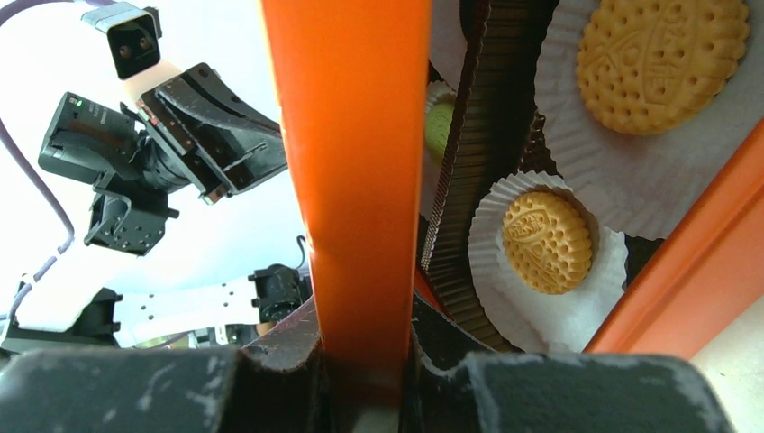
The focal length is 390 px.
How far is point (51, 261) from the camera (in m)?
0.426
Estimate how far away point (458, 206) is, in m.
0.311
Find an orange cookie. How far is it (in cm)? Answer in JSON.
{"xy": [545, 234], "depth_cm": 28.7}
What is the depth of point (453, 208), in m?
0.311
